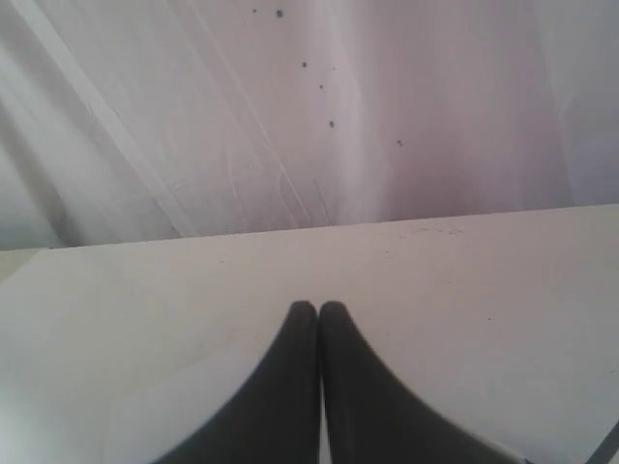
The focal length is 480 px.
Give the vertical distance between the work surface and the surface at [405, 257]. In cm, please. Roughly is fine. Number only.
0
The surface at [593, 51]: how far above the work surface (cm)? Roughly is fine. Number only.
17
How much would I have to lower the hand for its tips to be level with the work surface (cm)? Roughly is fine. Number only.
34
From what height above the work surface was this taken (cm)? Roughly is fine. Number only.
42
